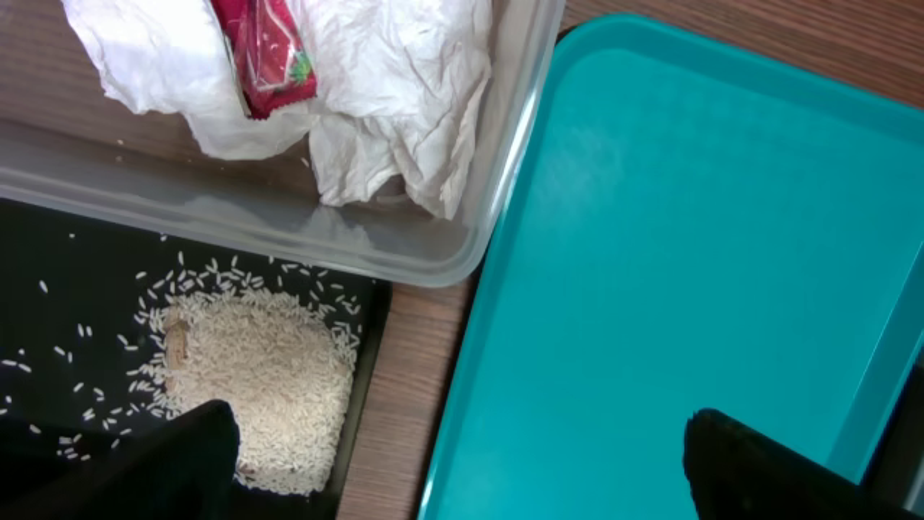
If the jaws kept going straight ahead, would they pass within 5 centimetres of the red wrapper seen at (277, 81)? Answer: no
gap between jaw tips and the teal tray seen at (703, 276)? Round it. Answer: 26 centimetres
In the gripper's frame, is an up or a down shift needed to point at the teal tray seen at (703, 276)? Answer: down
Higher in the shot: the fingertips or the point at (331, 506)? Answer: the fingertips
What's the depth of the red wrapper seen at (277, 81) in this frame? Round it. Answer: 22 centimetres
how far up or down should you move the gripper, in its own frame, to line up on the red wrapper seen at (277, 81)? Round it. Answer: up by 5 centimetres
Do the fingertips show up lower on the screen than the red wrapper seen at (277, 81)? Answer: yes
